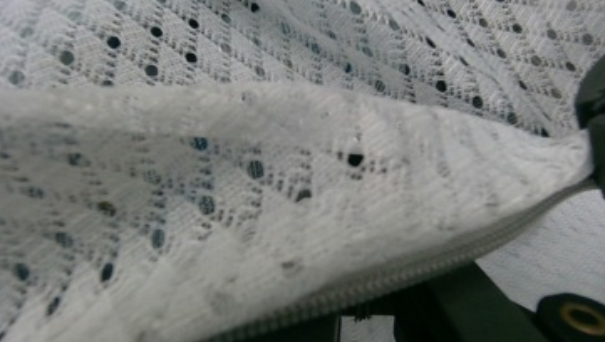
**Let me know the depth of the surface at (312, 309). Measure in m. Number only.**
0.064

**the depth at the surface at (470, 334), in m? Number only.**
0.056

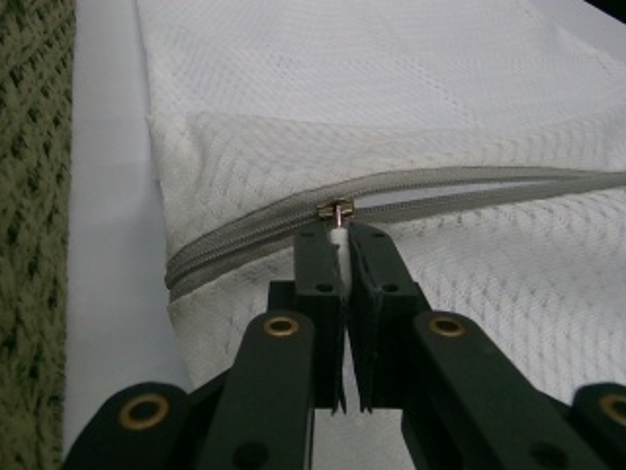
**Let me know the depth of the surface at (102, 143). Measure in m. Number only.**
0.199

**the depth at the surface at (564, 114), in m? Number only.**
0.297

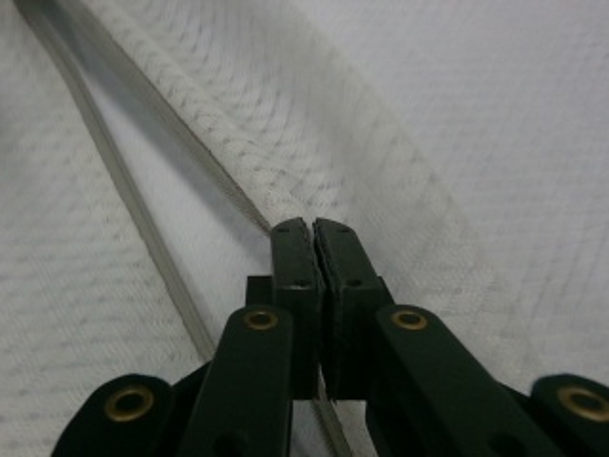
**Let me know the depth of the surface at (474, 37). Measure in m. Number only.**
0.175

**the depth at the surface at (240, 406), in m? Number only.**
0.051

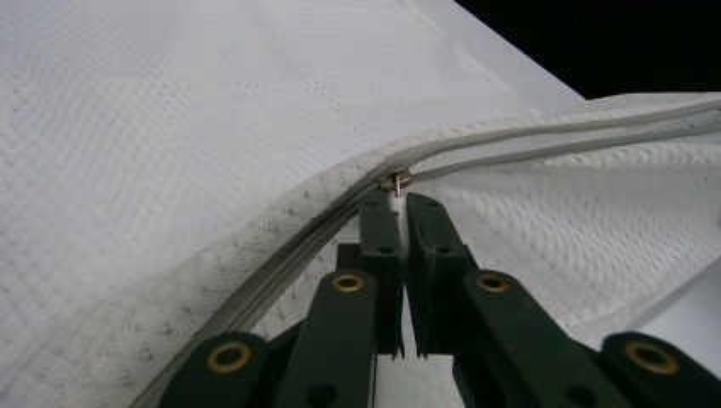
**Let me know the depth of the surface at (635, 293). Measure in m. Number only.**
0.194

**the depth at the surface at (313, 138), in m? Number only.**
0.232

